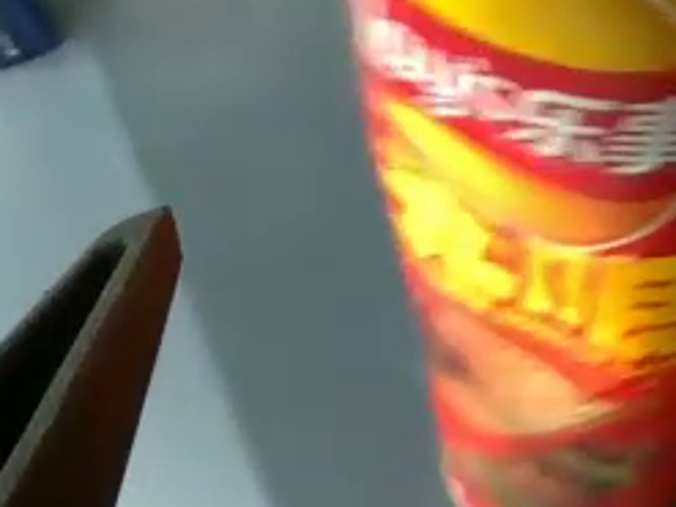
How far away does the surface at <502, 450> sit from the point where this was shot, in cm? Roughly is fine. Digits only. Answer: 18
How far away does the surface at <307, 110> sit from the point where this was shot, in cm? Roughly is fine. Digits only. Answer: 36
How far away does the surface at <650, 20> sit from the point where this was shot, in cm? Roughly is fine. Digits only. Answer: 9
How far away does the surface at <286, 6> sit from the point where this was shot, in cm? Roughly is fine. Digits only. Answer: 40
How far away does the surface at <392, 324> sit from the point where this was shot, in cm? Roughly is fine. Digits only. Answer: 29
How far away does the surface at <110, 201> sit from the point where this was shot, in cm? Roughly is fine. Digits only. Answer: 34
